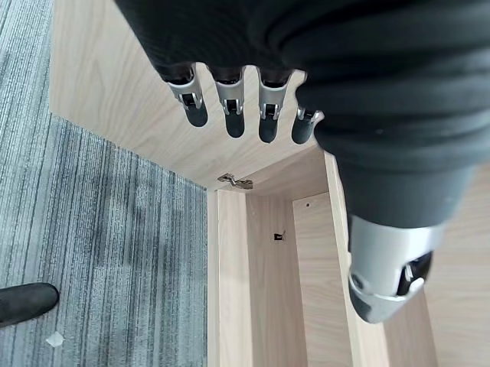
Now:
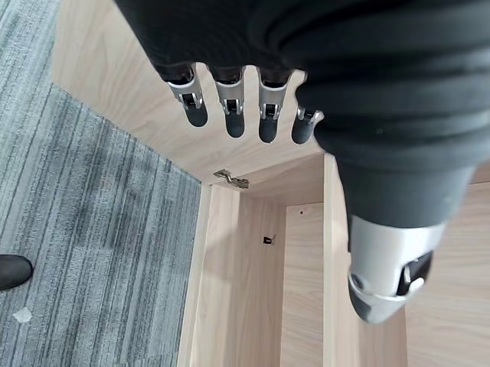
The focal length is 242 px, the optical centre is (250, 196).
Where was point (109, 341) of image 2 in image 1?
[140, 354]
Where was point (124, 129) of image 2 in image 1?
[125, 148]
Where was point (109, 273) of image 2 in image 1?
[131, 288]
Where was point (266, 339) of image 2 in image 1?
[290, 333]
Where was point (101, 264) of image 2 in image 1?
[122, 281]
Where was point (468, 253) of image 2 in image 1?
[478, 222]
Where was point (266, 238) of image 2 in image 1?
[276, 235]
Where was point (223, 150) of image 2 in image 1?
[225, 154]
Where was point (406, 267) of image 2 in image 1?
on the gripper
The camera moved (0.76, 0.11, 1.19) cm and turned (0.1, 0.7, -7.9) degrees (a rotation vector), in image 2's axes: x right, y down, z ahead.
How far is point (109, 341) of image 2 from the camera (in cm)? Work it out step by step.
In image 1: (140, 354)
Lens distortion: small
Corrected for the turn = (140, 354) rotated by (-0.1, -0.7, 7.9) degrees = (115, 339)
Shift in x = 115 - 109 = 6 px, too small to triangulate
Depth ~ 55.1 cm
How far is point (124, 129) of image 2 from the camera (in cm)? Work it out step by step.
In image 1: (125, 148)
Lens distortion: small
Corrected for the turn = (125, 148) rotated by (-0.1, -0.7, 7.9) degrees = (129, 131)
Shift in x = 129 - 124 = 5 px, too small to triangulate
Depth ~ 58.9 cm
